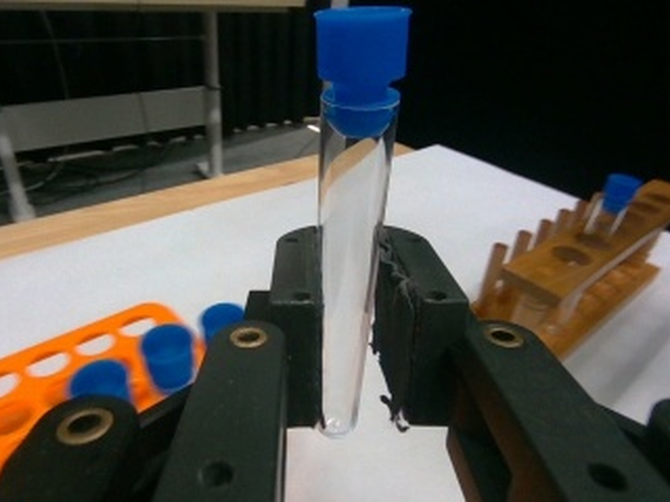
Depth comparison of the surface at (235, 310) and the surface at (139, 434): the farther is the surface at (235, 310).
From where the picture was taken, the surface at (668, 327) is about 370 mm away.
Of the surface at (97, 128) and the surface at (574, 448), the camera is farther from the surface at (97, 128).
The camera sees the surface at (541, 197) at a depth of 566 mm.
Along the camera's viewing axis, the surface at (637, 304) is 391 mm out.
